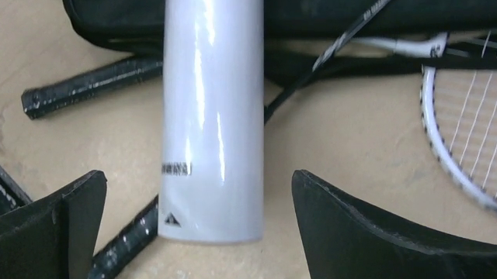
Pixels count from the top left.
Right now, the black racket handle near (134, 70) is 15.7 centimetres from the gripper tips.
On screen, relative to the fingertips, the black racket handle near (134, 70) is higher.
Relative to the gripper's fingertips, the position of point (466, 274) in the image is lower.
